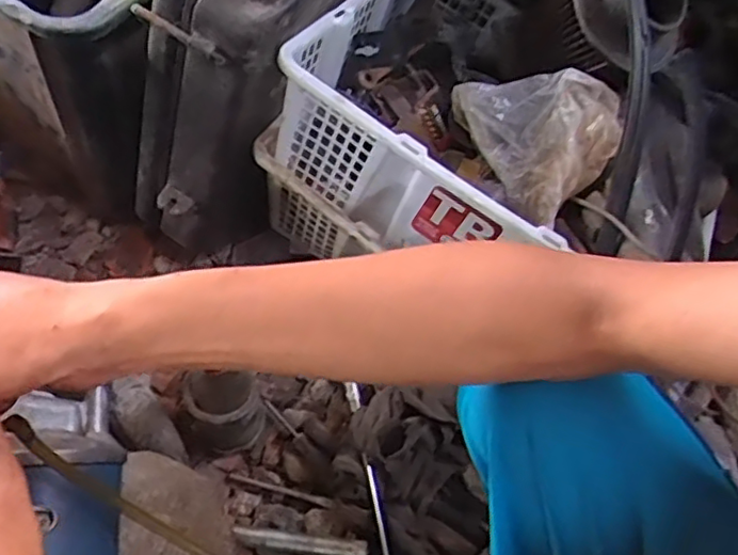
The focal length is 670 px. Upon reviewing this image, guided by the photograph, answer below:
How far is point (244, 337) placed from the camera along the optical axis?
31.4cm

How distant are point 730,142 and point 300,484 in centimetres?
60.5

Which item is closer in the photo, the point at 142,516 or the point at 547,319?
the point at 547,319

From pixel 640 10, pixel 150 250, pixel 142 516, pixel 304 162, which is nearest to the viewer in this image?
pixel 142 516

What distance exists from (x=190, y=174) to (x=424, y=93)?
0.915 ft

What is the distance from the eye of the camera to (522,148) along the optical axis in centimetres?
67.4

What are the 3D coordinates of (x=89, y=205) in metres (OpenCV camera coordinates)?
(-0.398, -0.102, 0.954)

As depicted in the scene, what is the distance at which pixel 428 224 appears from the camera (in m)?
0.698

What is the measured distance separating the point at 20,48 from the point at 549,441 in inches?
26.18

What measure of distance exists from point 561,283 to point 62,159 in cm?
74.7

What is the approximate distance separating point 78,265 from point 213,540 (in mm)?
509

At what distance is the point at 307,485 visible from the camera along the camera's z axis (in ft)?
2.573

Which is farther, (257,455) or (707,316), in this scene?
(257,455)

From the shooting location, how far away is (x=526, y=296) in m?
0.337

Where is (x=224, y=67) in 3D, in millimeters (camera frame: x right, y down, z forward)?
(-135, -196, 626)

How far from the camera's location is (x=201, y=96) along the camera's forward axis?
0.659 metres

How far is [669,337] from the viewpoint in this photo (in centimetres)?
31.3

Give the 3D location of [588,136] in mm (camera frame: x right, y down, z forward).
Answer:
(211, -136, 646)

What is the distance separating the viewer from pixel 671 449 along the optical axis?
405 mm

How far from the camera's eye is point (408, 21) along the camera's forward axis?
796mm

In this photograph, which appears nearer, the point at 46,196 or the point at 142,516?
the point at 142,516

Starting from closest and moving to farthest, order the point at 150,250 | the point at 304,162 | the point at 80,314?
the point at 80,314 < the point at 304,162 < the point at 150,250

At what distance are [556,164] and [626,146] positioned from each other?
67 mm
